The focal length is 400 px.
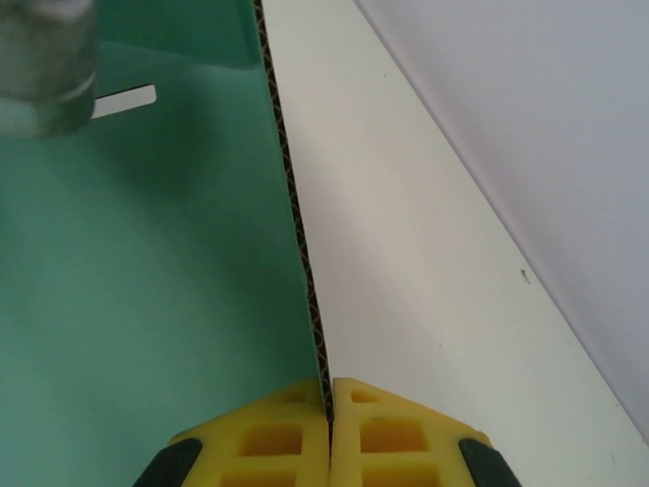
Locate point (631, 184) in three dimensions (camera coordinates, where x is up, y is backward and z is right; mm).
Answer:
(60, -401, 312)

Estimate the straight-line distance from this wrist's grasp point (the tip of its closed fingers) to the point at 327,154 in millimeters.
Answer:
257

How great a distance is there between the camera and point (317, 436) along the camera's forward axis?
64 mm

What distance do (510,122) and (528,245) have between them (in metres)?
0.15

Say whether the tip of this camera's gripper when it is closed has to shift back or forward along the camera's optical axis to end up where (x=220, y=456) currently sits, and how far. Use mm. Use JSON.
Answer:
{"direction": "back", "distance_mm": 35}

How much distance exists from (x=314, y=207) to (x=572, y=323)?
383mm

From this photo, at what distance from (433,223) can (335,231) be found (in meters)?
0.12

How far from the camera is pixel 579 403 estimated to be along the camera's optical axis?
405mm

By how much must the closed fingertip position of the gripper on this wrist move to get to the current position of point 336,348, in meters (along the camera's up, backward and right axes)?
(-0.034, -0.167, 0.005)

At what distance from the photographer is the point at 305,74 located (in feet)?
1.15

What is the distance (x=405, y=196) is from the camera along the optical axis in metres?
0.37

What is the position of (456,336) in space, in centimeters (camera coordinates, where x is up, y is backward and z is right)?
(-7.9, -33.4, 11.0)

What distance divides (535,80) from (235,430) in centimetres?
46.3

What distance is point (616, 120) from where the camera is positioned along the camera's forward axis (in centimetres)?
38.4

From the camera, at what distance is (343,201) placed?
317 millimetres

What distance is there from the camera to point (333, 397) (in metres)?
0.08

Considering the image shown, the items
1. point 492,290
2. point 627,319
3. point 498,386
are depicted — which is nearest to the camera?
point 498,386

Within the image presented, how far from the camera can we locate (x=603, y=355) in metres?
0.49

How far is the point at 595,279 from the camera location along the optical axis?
467mm

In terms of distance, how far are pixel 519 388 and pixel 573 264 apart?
0.20 m

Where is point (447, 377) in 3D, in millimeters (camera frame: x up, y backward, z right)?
(-106, -309, 95)

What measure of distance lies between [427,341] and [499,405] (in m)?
0.09

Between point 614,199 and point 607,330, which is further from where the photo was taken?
point 607,330

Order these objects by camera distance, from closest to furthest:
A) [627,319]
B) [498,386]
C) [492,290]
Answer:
[498,386] → [492,290] → [627,319]

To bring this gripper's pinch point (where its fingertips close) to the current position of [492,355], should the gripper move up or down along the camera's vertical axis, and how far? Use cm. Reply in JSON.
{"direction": "down", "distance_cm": 6.5}

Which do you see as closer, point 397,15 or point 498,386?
point 498,386
